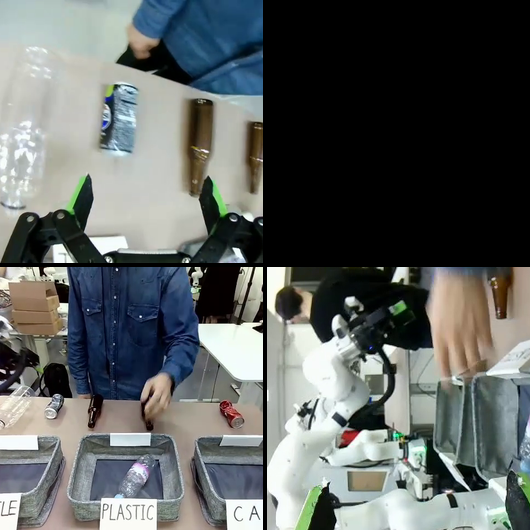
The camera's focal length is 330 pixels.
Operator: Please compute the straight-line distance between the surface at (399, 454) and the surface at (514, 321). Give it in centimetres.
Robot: 156.5 cm
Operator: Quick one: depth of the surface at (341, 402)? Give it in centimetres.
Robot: 86.0 cm
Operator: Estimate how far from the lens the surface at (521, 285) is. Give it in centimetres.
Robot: 61.0 cm
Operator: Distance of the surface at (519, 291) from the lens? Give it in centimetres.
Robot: 62.0 cm
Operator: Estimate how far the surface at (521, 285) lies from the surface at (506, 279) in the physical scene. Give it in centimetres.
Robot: 4.8 cm
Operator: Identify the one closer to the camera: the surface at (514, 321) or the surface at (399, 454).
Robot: the surface at (514, 321)
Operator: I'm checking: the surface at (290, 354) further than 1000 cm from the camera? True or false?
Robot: false
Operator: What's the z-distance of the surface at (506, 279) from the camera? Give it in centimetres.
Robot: 64.7 cm
